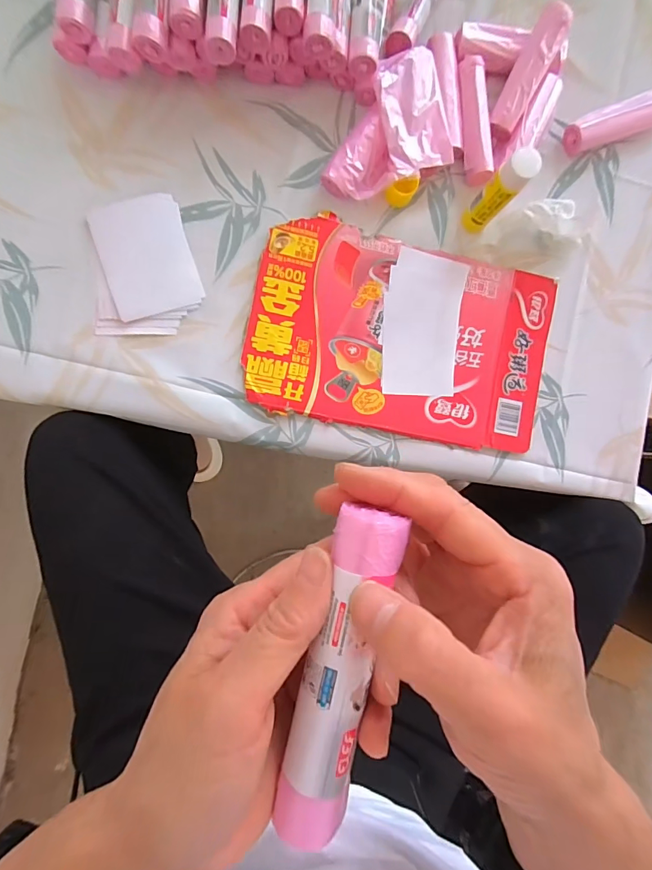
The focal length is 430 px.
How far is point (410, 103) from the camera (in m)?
0.431
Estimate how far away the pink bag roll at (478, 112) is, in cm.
45.6
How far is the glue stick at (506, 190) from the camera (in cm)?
42.1
